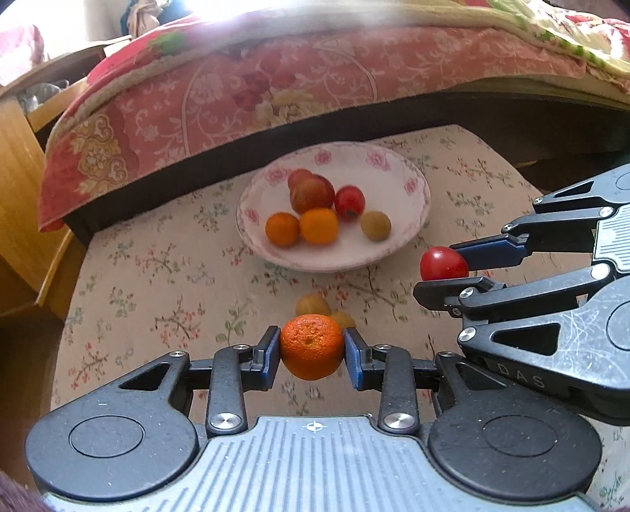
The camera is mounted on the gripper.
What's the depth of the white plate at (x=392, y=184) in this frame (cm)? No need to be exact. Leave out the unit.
29
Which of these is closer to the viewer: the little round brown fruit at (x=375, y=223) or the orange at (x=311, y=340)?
orange
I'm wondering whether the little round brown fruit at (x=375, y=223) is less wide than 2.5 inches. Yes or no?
yes
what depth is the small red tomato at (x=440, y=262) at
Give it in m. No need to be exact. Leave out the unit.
0.15
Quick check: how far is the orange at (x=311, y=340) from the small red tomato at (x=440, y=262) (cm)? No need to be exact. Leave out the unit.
8
